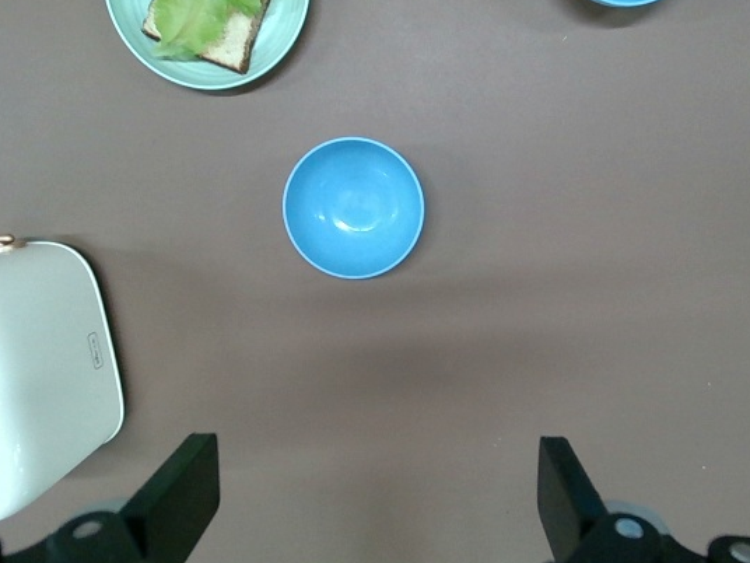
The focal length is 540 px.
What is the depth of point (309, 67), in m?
0.540
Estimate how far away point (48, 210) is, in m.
0.573
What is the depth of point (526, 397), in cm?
58.8
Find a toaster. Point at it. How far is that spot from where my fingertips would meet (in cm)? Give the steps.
Where the fingertips would meet: at (381, 448), depth ≈ 16.4 cm
Toaster: at (42, 404), depth ≈ 47.1 cm
Forward = object depth − fingertip depth = 47.1 − 16.4 = 30.7 cm
Right of the fingertips ≈ -31.7 cm
Down from the fingertips ≈ 7.9 cm
Distance = √(forward² + right² + down²) = √(30.7² + (-31.7)² + 7.9²) = 44.8 cm
